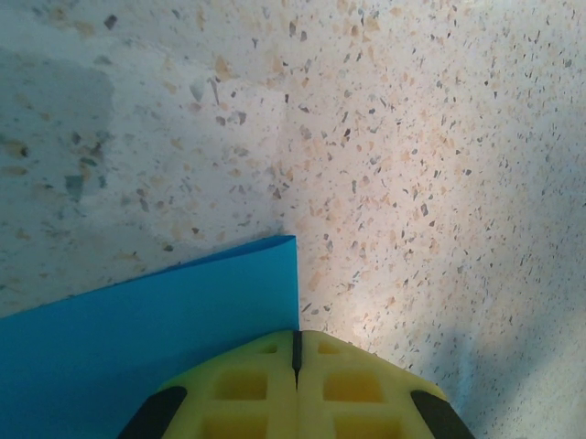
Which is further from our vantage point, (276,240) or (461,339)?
(461,339)

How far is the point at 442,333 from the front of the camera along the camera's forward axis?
0.473 ft

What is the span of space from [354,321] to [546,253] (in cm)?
15.5

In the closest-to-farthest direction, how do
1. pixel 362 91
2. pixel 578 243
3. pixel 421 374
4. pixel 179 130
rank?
pixel 179 130 → pixel 362 91 → pixel 421 374 → pixel 578 243

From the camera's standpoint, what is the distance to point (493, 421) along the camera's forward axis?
0.663 feet

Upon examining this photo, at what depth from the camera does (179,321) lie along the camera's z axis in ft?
0.243

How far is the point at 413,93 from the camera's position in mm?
105

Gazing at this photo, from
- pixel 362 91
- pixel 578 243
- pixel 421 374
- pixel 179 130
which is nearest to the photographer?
pixel 179 130

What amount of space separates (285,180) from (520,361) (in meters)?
0.208

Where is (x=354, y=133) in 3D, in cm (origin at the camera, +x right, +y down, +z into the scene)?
(1.6, -2.2, 9.4)

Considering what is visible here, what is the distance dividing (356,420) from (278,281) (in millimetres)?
37

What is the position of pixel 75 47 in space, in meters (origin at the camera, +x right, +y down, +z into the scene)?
(-0.034, -0.027, 0.055)

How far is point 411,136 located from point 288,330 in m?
0.067

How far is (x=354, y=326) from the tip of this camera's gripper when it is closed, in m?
0.024

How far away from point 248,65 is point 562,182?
0.198 meters

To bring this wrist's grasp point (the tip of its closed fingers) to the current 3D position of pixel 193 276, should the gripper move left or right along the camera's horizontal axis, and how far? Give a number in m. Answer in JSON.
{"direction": "left", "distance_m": 0.022}

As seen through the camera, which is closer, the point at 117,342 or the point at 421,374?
the point at 117,342

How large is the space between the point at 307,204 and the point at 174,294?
3.7 centimetres

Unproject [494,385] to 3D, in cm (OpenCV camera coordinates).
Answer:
(11.0, 9.1, 19.2)

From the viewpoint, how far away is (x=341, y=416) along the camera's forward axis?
0.184 ft

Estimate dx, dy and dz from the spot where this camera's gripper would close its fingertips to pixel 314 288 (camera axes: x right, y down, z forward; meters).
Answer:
(0.005, -0.016, 0.003)

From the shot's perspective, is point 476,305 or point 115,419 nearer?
point 115,419

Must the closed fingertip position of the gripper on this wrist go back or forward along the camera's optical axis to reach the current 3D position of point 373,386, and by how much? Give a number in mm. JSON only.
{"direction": "back", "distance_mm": 25}

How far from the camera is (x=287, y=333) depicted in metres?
0.087

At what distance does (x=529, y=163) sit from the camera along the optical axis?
0.163m

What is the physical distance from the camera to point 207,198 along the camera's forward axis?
73mm

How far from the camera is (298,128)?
0.272ft
